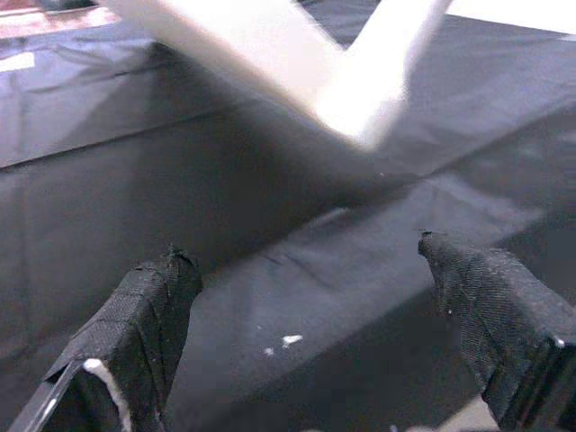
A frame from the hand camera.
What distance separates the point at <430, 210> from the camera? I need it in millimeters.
About 244mm
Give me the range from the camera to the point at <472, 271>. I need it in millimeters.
About 81mm
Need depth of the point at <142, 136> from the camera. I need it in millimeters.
About 353mm
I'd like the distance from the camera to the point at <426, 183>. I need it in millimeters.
About 264mm
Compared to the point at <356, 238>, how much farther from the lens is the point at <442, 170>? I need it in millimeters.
About 39mm
